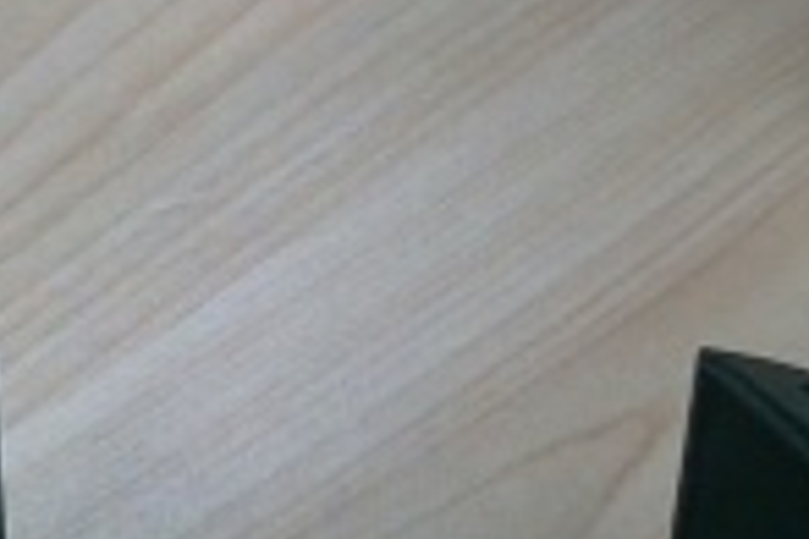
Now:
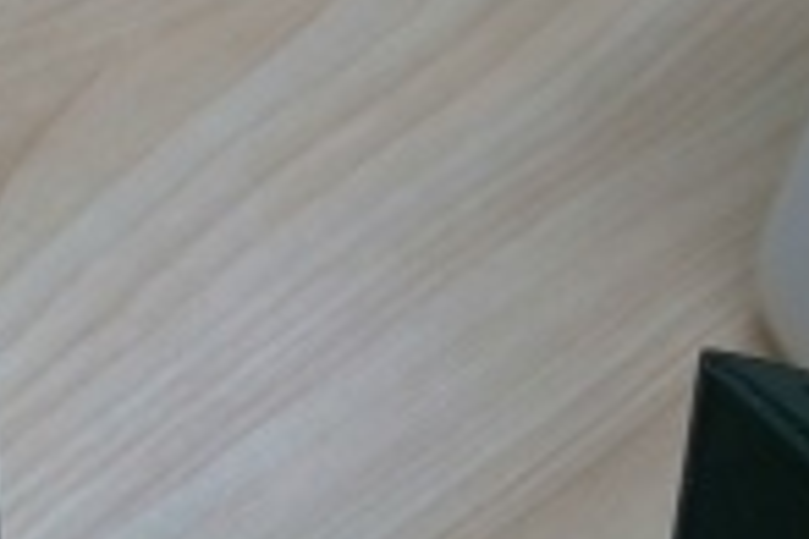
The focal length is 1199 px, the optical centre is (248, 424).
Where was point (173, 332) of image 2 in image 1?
[164, 158]
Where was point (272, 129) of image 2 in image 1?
out of view
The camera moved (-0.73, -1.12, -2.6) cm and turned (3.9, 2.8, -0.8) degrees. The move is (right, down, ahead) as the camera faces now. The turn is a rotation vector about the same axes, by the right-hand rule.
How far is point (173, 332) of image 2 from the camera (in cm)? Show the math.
Same point in image 1: (164, 158)
Lens distortion: small
Without the rotation = (164, 158) rotated by (-3.9, -2.8, 0.8) degrees = (109, 240)
Parallax in y = 240 - 332 = -92 px
Pixels from centre = 240 - 424 = -184 px
Depth = (focal length * move down - pixels from centre * move ahead) / parallax = (1199 * (-1.12) - (-184) * (-2.6)) / (-92) = (-1342.88 - 478.4) / (-92) = -1821.28 / (-92) = 19.8 cm
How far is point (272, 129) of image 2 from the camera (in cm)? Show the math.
Same point in image 1: out of view, so can't triangulate
Depth ~ 22.5 cm
